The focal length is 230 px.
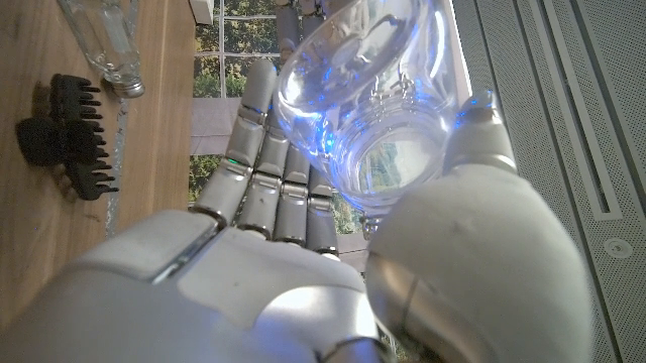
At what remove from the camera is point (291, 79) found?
11.3 cm

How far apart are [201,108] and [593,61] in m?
1.48

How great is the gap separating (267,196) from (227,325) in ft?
0.20

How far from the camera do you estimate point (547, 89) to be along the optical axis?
1074 millimetres

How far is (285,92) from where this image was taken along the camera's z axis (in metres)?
0.11

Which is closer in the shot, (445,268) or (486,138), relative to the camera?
(445,268)

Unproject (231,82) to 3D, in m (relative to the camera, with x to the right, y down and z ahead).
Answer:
(-0.264, -0.275, 0.626)

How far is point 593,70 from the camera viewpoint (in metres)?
0.93

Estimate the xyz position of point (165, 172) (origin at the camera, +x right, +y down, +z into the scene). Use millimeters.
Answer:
(-309, -29, 432)

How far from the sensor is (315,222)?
4.57 inches

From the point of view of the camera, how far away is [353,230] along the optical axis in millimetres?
625

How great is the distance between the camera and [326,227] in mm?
116

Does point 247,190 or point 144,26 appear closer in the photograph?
point 247,190

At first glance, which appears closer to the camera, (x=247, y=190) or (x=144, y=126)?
(x=247, y=190)

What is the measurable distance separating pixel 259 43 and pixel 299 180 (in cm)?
69.4

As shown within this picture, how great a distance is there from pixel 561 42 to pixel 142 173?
1.61 metres

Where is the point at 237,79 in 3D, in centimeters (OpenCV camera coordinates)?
(-24.9, -28.5, 63.1)

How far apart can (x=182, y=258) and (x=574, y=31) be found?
1.57 m

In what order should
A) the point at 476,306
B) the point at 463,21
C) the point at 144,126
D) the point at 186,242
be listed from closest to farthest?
the point at 476,306
the point at 186,242
the point at 144,126
the point at 463,21

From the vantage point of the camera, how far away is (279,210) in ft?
0.37

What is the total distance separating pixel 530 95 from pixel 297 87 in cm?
151.8

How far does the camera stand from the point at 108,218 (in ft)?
0.92

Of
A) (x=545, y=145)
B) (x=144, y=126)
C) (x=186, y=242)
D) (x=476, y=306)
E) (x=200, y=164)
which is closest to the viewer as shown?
(x=476, y=306)
